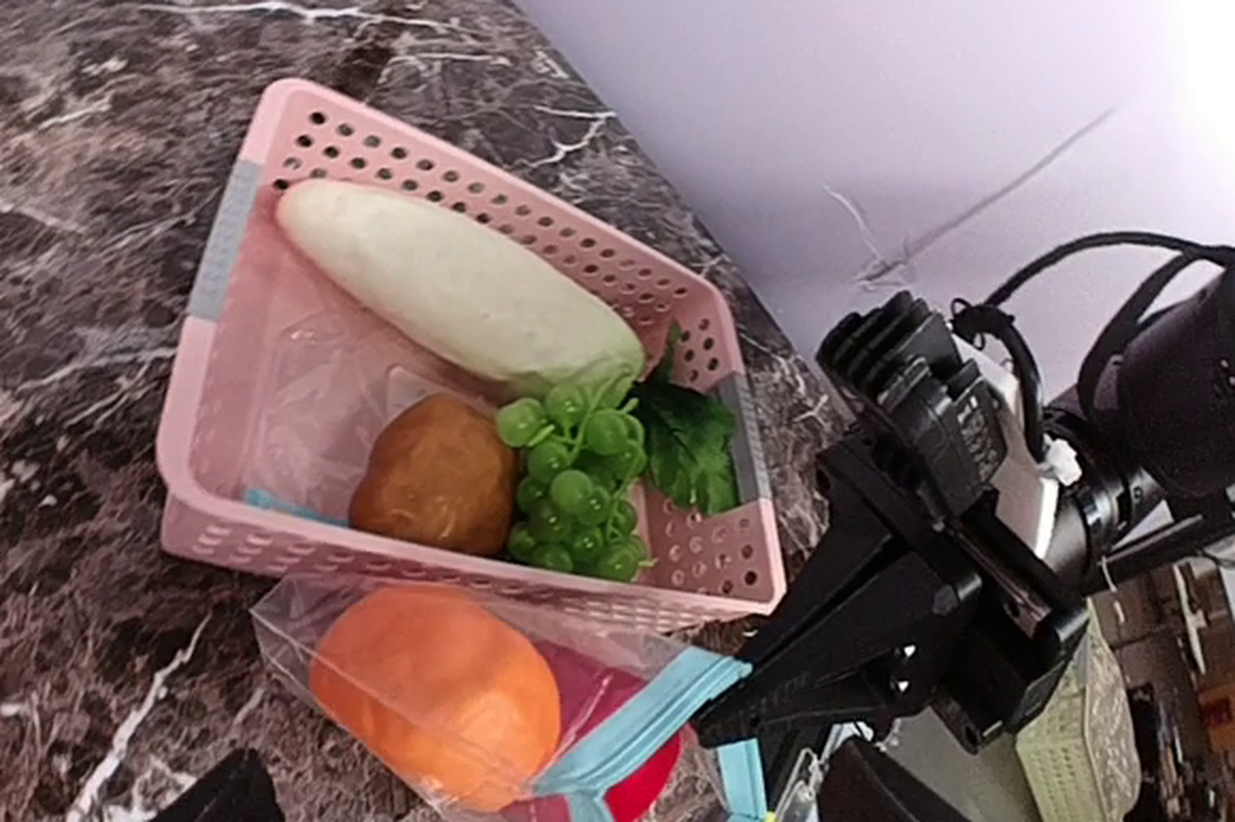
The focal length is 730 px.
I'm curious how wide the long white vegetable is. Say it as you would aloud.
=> six centimetres
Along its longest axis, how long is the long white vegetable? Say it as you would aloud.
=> eighteen centimetres
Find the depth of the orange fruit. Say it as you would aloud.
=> eighteen centimetres
